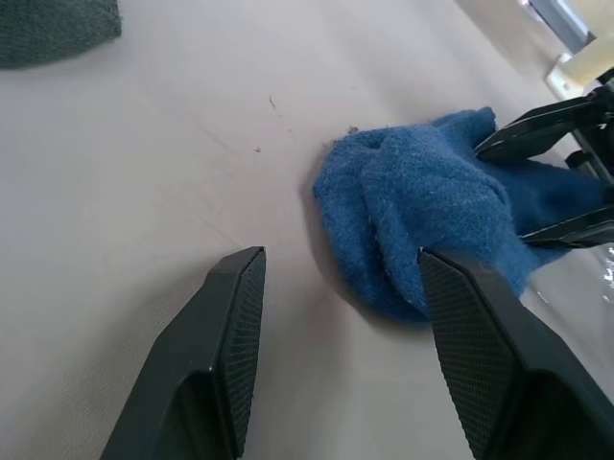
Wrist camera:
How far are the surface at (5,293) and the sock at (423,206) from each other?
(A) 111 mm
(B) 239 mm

(A) 111 mm

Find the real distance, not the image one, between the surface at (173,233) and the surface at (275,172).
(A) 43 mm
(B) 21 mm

(A) 43 mm

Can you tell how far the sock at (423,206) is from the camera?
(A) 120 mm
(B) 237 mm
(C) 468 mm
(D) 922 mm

(A) 120 mm

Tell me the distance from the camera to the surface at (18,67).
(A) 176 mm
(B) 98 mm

(B) 98 mm

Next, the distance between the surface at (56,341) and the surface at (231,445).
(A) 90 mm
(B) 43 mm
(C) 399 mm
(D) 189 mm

(B) 43 mm

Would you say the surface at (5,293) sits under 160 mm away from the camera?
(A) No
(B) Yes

(B) Yes

